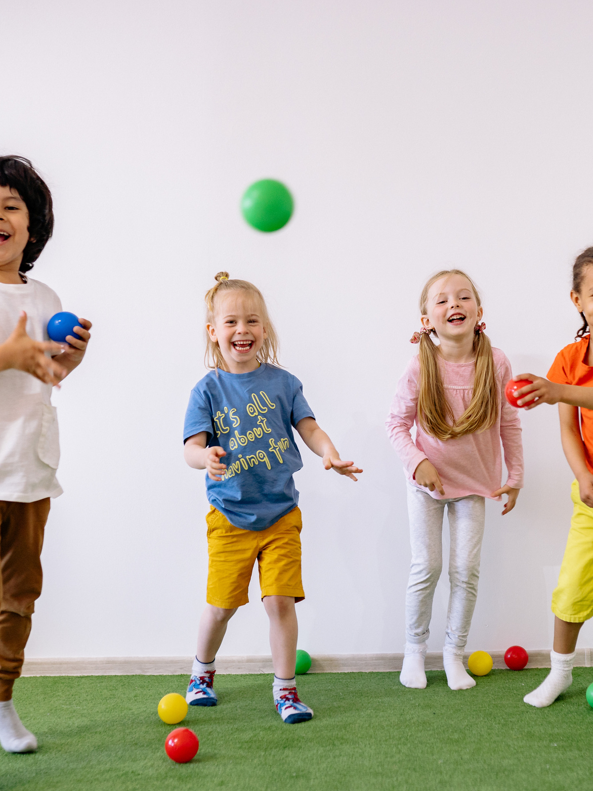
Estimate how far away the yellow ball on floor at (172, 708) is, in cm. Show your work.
Endpoints: (172, 692), (172, 724)
Physical span ≈ 8.4 cm
Span in the image = 724 - 692 = 32 px
Focal length ≈ 740 px
Distance = focal length × physical span / span in the image = 740 × 8.4 / 32 = 194.2 cm
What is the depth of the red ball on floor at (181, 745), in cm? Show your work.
Endpoints: (181, 727), (181, 763)
Physical span ≈ 8.3 cm
Span in the image = 763 - 727 = 36 px
Distance = focal length × physical span / span in the image = 740 × 8.3 / 36 = 170.6 cm
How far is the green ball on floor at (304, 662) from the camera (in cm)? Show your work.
Endpoints: (302, 649), (301, 674)
Physical span ≈ 8.3 cm
Span in the image = √((302 - 301)² + (674 - 649)²) = 25 px
Distance = focal length × physical span / span in the image = 740 × 8.3 / 25 = 245.7 cm
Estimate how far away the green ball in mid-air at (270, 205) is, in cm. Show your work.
Endpoints: (267, 178), (267, 232)
Physical span ≈ 18.4 cm
Span in the image = 232 - 178 = 54 px
Distance = focal length × physical span / span in the image = 740 × 18.4 / 54 = 252.1 cm
